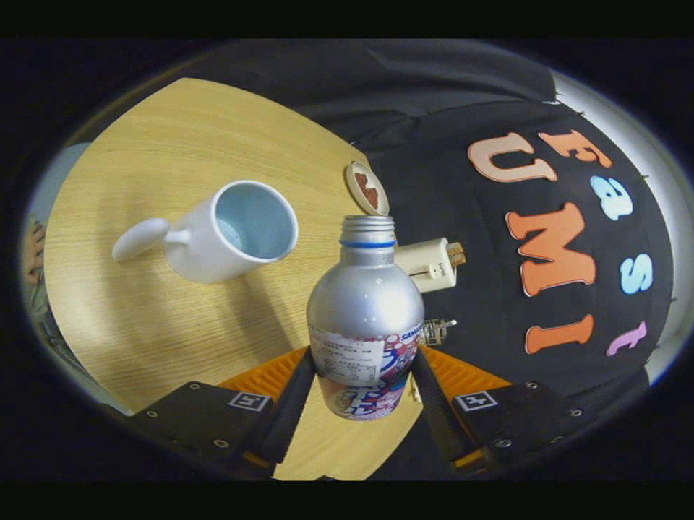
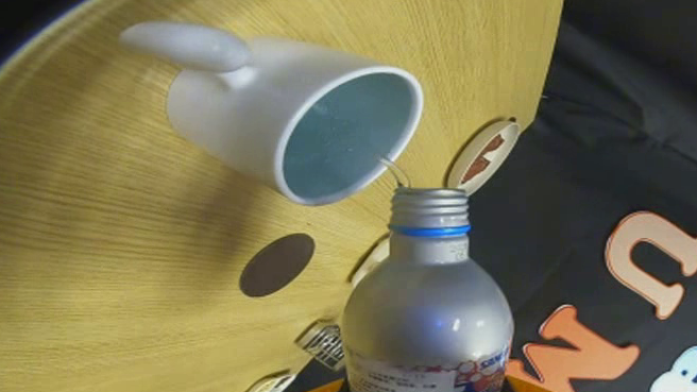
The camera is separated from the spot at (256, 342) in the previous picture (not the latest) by 23 cm.
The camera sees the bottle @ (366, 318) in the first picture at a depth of 10 cm.
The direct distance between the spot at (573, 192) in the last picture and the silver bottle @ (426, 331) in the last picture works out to 73 cm.
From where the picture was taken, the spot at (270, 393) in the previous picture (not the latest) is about 9 cm away.
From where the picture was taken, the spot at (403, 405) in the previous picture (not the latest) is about 42 cm away.
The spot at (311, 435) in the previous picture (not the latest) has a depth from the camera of 21 cm.
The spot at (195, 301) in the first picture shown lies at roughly 18 cm from the camera.
